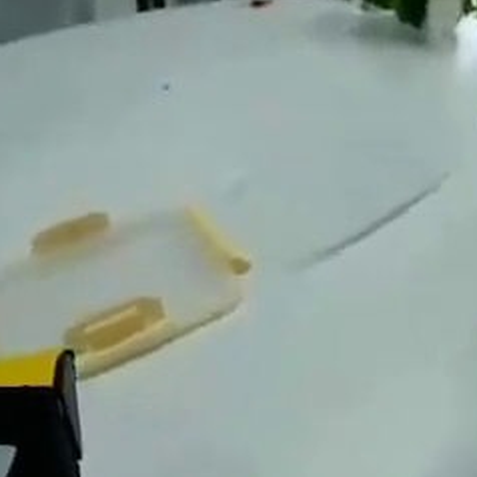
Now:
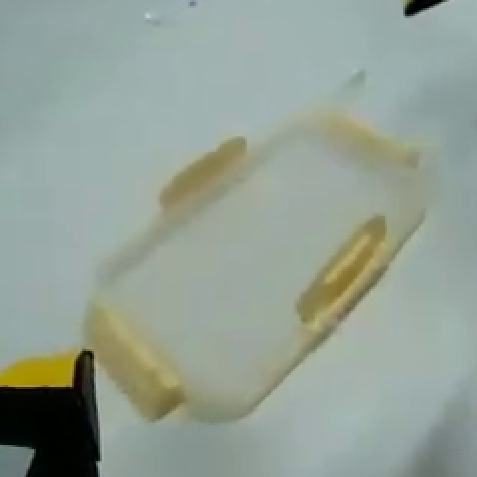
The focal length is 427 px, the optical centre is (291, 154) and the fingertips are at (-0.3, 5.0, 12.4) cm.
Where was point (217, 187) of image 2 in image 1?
[82, 249]
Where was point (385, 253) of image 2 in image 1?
[168, 330]
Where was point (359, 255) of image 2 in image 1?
[123, 322]
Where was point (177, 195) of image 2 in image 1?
[44, 245]
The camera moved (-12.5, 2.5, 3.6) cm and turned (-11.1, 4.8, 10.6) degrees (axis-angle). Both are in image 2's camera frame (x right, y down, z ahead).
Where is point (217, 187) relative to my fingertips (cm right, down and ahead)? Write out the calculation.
In image 1: (82, 249)
Lens distortion: too large to triangulate
Depth ≈ 24.9 cm
Right of the camera = (x - centre x) · depth / focal length = (217 - 291) · 24.9 / 427 = -4.3 cm
Down from the camera = (y - centre y) · depth / focal length = (187 - 154) · 24.9 / 427 = 1.9 cm
From the fingertips = (right, down, depth) - fingertips = (-4.3, 1.9, 24.9) - (-0.3, 5.0, 12.4) = (-4.0, -3.1, 12.5) cm
Between the fingers? no
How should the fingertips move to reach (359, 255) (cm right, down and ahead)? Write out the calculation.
In image 1: (123, 322)
Lens distortion: too large to triangulate
Depth ≈ 17.9 cm
Right of the camera ≈ 2.9 cm
Down from the camera ≈ 4.4 cm
From the fingertips = (right, down, depth) - fingertips = (2.9, 4.4, 17.9) - (-0.3, 5.0, 12.4) = (3.2, -0.6, 5.5) cm
Between the fingers? no
